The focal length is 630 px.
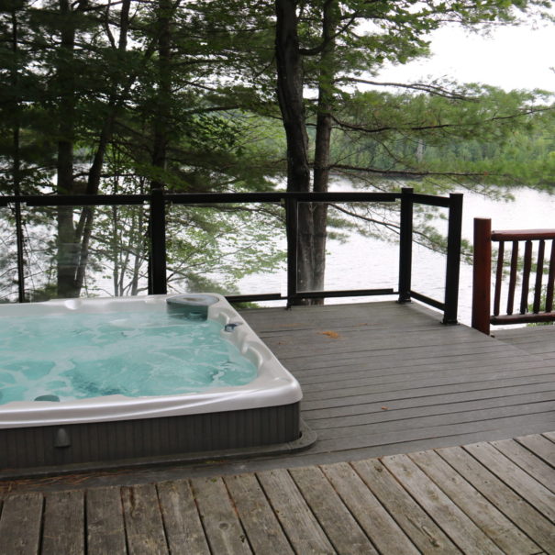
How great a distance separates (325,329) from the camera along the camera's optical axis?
4492 millimetres

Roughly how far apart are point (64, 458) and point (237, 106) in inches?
270

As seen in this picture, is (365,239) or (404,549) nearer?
(404,549)

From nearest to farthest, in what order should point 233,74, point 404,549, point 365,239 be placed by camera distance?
point 404,549 → point 365,239 → point 233,74

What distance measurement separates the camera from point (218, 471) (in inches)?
95.0

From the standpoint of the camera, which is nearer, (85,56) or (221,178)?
(85,56)

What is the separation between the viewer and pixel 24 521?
2.05 metres

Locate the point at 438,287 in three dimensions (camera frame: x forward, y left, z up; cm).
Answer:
(494, -125, -8)

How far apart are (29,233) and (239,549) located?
3.59 metres

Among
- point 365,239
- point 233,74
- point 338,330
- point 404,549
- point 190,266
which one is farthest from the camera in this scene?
point 233,74

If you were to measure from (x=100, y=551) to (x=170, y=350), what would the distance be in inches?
73.5

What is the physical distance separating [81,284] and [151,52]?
165 inches

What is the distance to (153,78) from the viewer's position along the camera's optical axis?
746 centimetres

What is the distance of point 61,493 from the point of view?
222 centimetres

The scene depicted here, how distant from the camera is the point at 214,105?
861 centimetres

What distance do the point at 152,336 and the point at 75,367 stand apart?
58 cm

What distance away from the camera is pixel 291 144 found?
6691 mm

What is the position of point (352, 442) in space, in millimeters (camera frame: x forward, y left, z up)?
(2688, -320, -703)

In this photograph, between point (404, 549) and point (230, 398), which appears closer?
point (404, 549)

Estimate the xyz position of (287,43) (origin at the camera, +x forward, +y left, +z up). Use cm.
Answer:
(630, -10, 234)

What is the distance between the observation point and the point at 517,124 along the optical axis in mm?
8797

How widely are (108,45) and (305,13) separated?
8.82 ft

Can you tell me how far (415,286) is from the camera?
5.25 m
